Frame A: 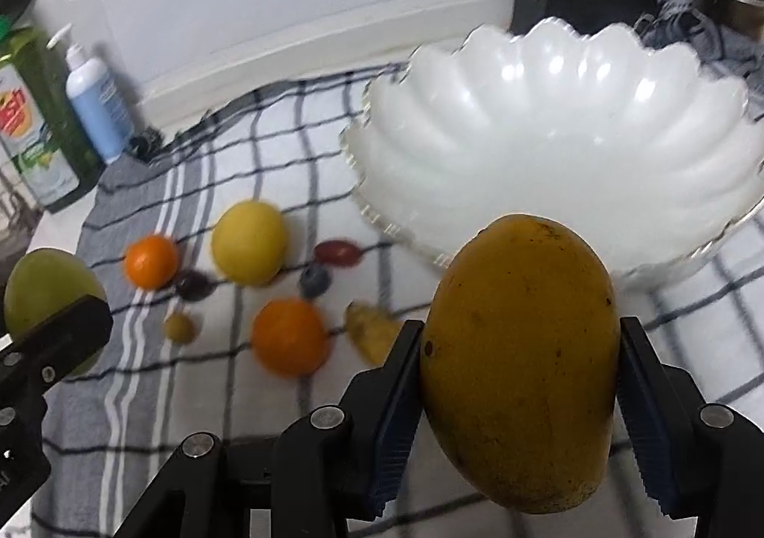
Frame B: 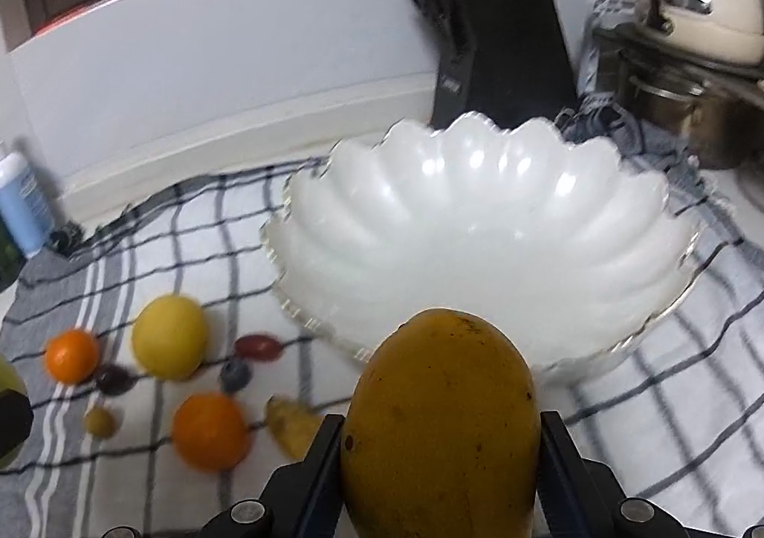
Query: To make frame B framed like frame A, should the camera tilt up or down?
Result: down
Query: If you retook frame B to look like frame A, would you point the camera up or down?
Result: down
